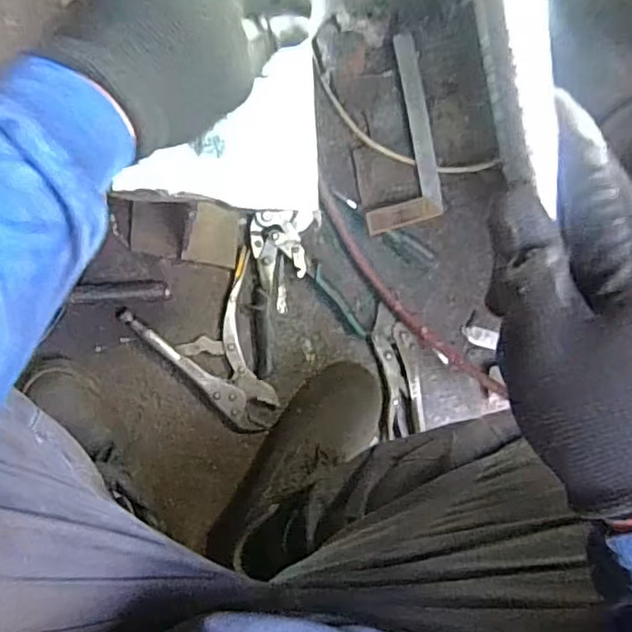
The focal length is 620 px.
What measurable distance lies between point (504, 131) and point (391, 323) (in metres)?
0.521

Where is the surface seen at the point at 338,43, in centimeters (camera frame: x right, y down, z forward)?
(1.9, -31.3, 78.2)

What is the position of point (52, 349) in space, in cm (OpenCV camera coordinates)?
(-30.8, 4.2, 69.1)

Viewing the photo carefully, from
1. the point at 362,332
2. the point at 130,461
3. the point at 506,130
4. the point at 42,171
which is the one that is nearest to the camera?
the point at 42,171

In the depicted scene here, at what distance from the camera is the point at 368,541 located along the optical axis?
18.50 inches

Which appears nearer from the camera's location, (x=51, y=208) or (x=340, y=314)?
(x=51, y=208)

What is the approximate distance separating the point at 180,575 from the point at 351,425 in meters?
0.359

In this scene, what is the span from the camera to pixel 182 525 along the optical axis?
0.741 meters

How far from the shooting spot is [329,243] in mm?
793

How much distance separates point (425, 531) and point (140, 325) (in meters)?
0.414

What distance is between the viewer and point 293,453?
0.682m

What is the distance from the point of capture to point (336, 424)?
0.712 metres

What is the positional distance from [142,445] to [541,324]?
564 mm

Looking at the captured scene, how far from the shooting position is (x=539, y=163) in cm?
28.1

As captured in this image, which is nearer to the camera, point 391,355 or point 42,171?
point 42,171

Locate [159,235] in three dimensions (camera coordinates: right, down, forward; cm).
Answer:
(-18.9, -8.9, 73.0)

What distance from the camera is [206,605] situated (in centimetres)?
38.9

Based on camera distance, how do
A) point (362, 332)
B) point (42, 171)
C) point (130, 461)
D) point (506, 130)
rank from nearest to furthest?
point (42, 171)
point (506, 130)
point (130, 461)
point (362, 332)

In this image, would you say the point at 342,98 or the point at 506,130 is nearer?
the point at 506,130

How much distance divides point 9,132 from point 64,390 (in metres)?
0.476

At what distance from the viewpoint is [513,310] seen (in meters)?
0.277

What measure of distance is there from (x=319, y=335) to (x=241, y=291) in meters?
0.113

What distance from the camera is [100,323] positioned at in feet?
2.358
